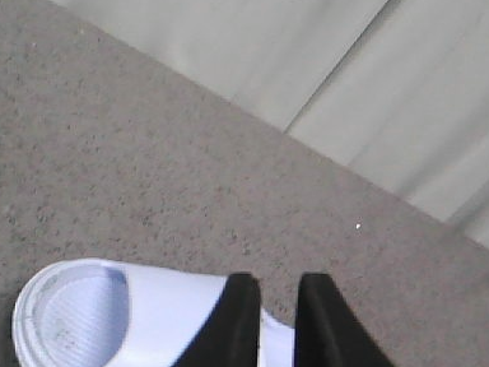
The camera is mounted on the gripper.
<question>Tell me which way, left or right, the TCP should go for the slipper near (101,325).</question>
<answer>left</answer>
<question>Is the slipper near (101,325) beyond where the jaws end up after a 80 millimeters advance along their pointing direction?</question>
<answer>Yes</answer>
